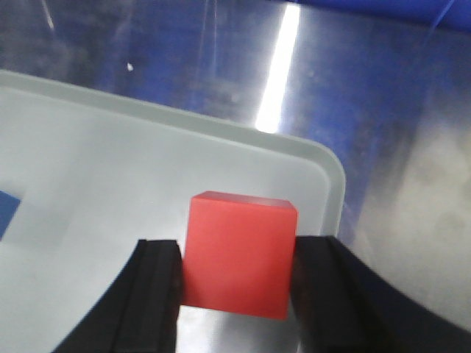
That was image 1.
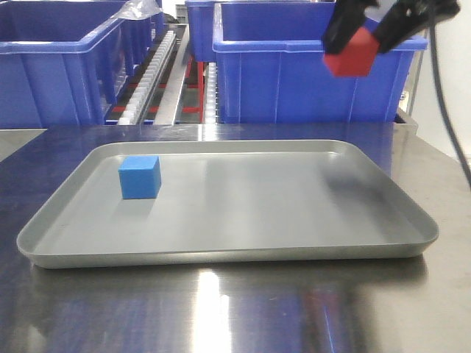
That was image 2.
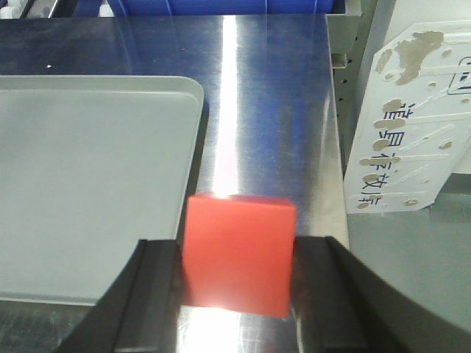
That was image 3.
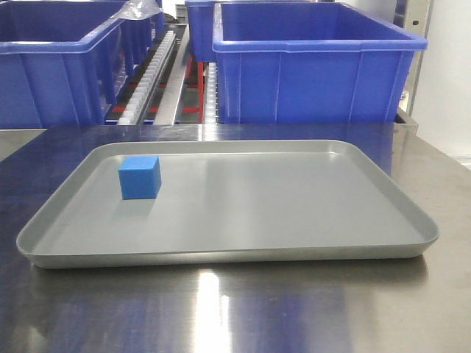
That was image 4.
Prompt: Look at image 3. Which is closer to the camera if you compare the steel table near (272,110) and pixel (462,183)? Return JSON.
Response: {"estimate": "steel table near (272,110)"}

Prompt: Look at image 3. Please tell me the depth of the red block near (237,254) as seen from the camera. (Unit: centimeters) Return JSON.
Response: {"estimate_cm": 10.4}

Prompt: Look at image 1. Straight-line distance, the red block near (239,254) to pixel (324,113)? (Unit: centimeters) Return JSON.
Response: {"estimate_cm": 23.5}

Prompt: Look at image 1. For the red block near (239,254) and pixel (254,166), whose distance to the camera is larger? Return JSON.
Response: {"estimate": "pixel (254,166)"}

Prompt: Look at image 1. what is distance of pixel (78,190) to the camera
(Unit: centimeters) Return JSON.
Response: {"estimate_cm": 29.7}

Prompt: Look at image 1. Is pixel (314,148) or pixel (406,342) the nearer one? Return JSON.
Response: {"estimate": "pixel (406,342)"}

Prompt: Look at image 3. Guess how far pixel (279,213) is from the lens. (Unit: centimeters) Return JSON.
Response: {"estimate_cm": 10.4}

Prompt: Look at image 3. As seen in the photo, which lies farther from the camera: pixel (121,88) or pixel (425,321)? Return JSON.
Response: {"estimate": "pixel (121,88)"}

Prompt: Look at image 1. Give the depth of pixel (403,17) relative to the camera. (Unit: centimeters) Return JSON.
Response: {"estimate_cm": 35.7}

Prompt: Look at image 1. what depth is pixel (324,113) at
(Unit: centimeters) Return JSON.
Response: {"estimate_cm": 31.9}

